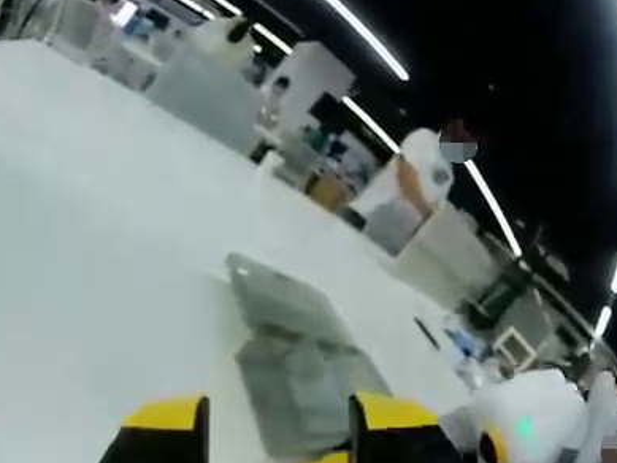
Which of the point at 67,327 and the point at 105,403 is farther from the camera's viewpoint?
the point at 67,327

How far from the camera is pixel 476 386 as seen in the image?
747 mm

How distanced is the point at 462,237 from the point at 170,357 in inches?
55.99

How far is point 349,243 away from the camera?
122.8 centimetres

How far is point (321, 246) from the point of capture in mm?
882

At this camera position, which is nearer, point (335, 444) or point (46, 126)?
point (335, 444)

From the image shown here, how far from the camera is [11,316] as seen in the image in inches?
6.07

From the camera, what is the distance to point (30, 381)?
0.13 meters

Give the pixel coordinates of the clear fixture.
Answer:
(292, 351)

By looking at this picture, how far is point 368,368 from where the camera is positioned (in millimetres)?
367

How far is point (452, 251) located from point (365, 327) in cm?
99.3

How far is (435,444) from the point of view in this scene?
71 mm

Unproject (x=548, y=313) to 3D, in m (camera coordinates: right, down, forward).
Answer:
(3.796, 1.180, 4.201)

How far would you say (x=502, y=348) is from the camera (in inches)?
46.86

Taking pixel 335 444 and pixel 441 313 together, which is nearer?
pixel 335 444

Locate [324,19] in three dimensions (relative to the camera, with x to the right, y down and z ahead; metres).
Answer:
(0.309, -3.140, 4.306)

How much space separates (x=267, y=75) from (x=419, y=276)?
4.45m

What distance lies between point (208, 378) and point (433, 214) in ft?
3.94
